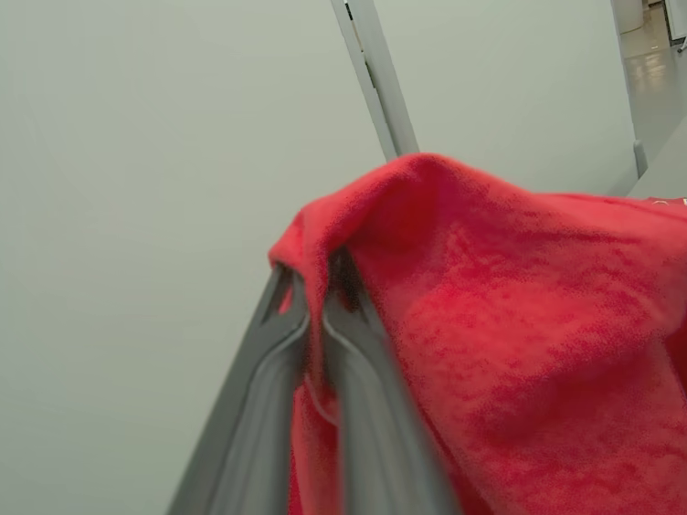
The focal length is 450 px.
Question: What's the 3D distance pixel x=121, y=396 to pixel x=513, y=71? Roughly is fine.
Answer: Around 96 cm.

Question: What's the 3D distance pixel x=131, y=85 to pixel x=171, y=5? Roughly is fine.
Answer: Around 11 cm.

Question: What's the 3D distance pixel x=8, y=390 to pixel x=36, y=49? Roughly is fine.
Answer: Around 34 cm.

